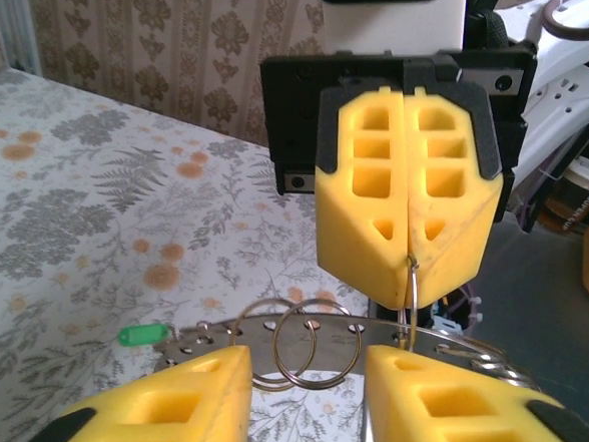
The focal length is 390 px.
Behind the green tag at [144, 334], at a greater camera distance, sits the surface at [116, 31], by thirty-one centimetres.
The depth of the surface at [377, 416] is nine centimetres.
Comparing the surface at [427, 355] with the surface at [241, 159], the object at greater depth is the surface at [241, 159].
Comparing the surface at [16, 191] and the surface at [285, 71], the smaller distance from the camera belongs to the surface at [285, 71].
